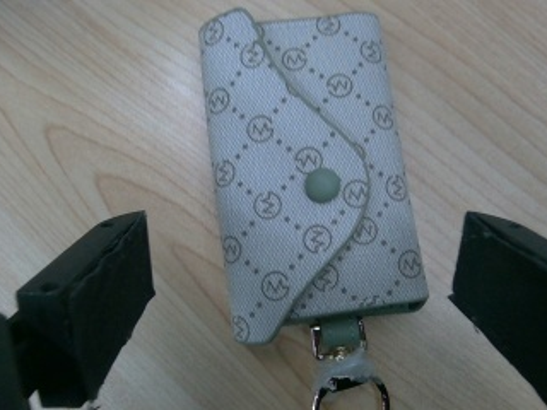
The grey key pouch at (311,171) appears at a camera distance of 11.4 cm.
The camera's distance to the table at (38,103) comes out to 14.4 cm.
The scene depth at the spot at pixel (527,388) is 13.0 cm.
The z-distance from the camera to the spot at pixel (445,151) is 14.1 cm.
